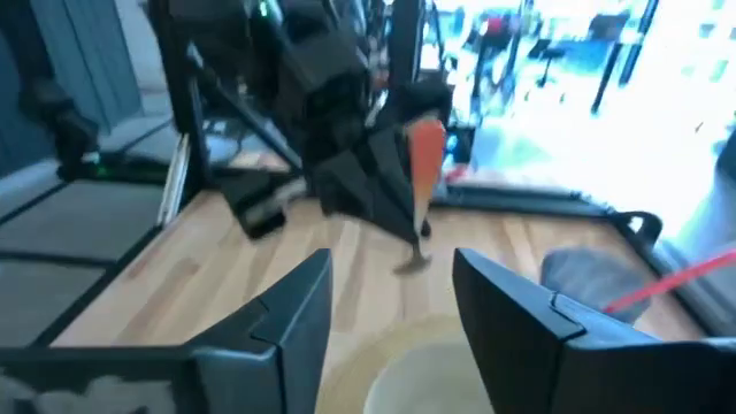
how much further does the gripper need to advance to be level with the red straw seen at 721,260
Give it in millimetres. 75 millimetres.
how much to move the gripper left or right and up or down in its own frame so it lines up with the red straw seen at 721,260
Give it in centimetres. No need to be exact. 17 centimetres to the right, 4 centimetres down.
